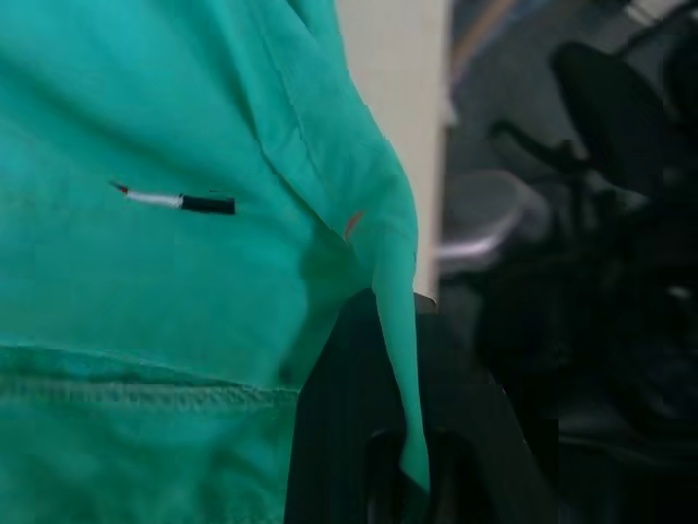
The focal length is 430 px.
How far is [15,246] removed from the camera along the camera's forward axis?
10.5cm

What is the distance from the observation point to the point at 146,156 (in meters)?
0.115

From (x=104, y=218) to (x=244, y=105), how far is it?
0.048m

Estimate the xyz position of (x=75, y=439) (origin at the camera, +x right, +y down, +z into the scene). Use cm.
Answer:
(-5.9, 3.8, 9.2)

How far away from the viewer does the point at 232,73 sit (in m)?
0.119

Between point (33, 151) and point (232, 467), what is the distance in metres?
0.097

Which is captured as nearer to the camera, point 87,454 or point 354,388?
point 354,388

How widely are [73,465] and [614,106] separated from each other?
103.3cm

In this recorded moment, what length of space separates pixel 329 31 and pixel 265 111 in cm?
3.0

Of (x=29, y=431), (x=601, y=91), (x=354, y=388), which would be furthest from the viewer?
(x=601, y=91)

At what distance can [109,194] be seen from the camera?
0.113 meters

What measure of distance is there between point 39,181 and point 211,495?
90mm

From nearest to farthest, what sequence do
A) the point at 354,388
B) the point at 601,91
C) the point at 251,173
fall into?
1. the point at 354,388
2. the point at 251,173
3. the point at 601,91

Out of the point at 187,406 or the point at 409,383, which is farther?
the point at 187,406

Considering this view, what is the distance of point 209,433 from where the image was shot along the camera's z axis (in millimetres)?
93

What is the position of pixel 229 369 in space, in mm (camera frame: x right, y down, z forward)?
(-27, 24, 97)

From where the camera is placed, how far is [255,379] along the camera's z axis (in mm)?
95

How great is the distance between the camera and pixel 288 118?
11.5cm

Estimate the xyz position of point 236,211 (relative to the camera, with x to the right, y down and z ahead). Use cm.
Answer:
(-2.9, -1.4, 11.1)

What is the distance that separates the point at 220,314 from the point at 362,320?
48 millimetres

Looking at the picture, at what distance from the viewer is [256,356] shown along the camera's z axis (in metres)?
0.097

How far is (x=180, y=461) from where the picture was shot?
0.093 m
